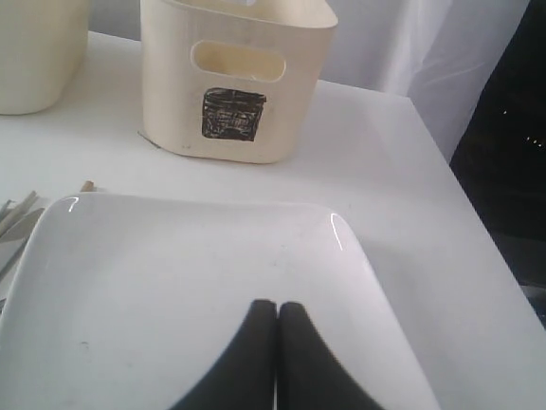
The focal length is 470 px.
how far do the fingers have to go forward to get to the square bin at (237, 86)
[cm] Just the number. 33.1
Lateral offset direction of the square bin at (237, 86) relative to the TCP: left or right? left
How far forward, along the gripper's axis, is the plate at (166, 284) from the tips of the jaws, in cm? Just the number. 19.7
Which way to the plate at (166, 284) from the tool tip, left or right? left
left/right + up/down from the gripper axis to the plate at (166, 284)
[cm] 7.8 left, 9.7 down
